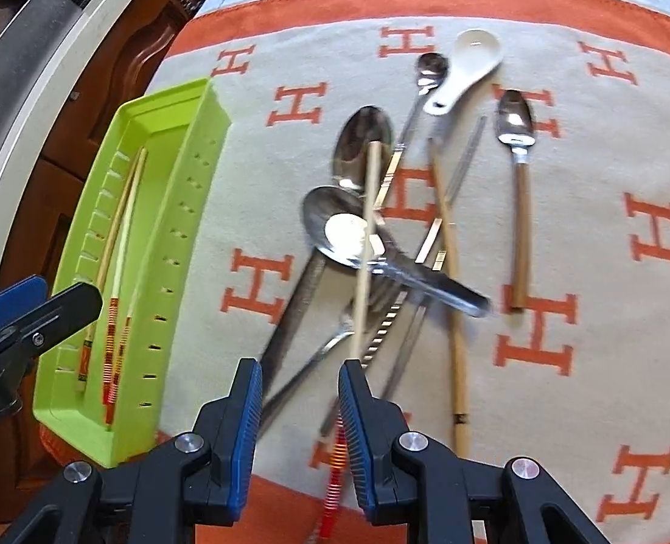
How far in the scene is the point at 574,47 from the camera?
0.722 feet

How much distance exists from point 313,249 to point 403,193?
68mm

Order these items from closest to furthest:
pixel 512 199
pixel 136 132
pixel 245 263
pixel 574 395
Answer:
pixel 574 395, pixel 512 199, pixel 245 263, pixel 136 132

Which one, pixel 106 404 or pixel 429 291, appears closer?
pixel 429 291

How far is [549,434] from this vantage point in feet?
0.537

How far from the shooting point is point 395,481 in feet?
0.235

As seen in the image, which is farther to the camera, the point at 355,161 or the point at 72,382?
the point at 72,382

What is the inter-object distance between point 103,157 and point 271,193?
0.174 m

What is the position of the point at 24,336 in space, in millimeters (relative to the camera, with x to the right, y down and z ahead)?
(-118, 24, 105)

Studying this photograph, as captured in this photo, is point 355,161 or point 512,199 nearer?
point 512,199

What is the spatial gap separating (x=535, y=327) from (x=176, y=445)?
18.4 cm

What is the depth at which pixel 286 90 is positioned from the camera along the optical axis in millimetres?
289

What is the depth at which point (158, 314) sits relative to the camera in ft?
0.769

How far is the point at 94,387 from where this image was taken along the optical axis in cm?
26.0

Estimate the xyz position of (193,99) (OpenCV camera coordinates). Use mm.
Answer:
(-118, -150, 280)

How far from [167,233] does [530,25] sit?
342 mm

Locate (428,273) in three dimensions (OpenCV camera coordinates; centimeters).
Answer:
(4.9, 0.1, 19.3)

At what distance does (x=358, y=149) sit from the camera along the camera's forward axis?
228mm

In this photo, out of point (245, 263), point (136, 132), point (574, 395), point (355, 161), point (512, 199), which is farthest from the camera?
point (136, 132)

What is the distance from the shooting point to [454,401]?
0.608 ft

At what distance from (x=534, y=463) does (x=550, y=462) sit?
12.9cm

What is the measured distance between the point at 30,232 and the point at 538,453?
520 millimetres

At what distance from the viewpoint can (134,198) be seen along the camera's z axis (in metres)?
0.303
